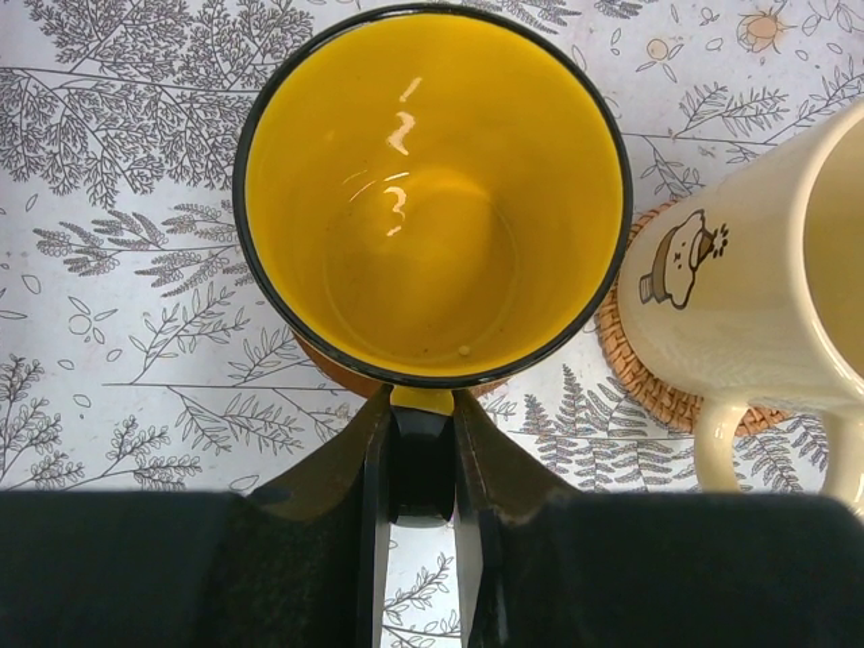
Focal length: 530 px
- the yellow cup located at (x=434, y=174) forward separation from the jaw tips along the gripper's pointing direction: 0.07 metres
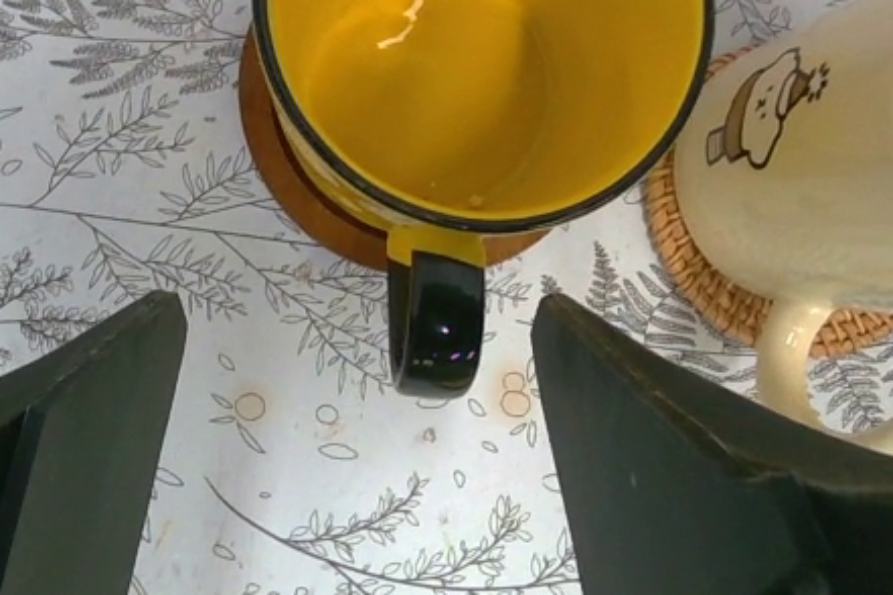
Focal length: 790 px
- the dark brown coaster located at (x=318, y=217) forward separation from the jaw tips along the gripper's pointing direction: 0.06 metres
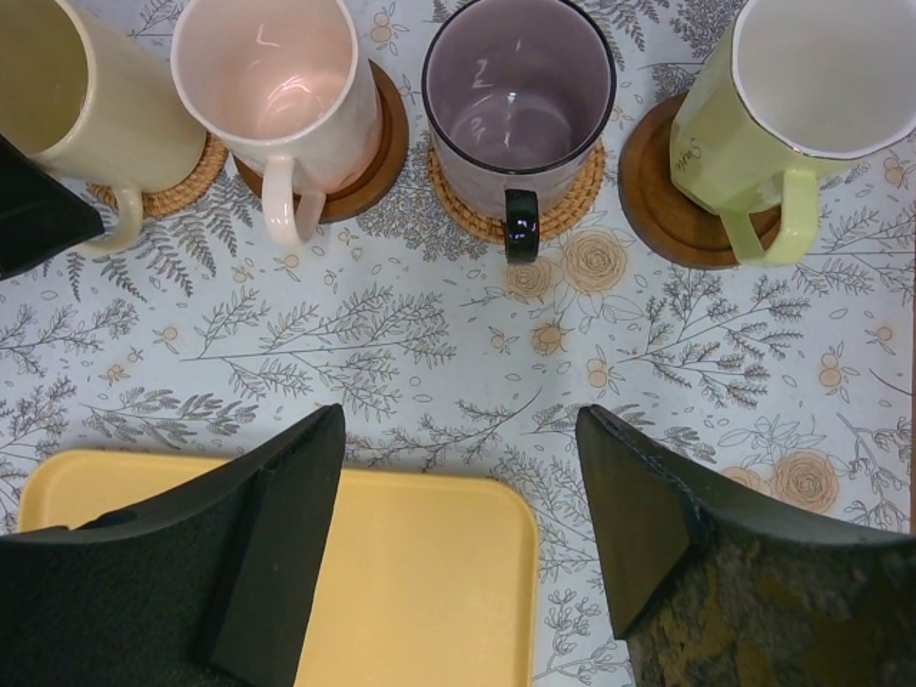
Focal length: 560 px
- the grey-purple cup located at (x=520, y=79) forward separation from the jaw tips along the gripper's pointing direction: 0.24 metres
